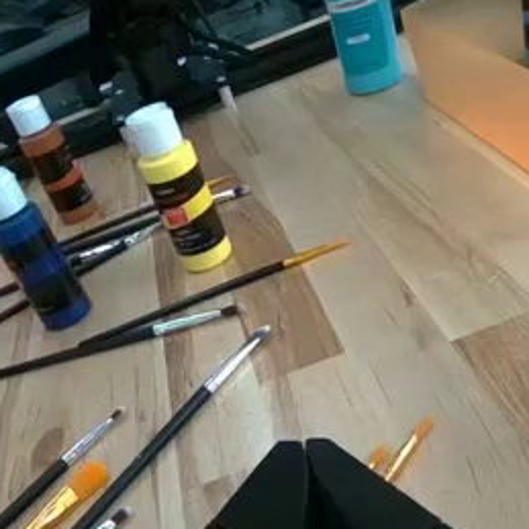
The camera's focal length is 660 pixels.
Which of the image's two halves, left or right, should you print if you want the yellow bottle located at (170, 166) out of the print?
right
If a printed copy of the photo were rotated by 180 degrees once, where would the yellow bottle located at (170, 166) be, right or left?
right
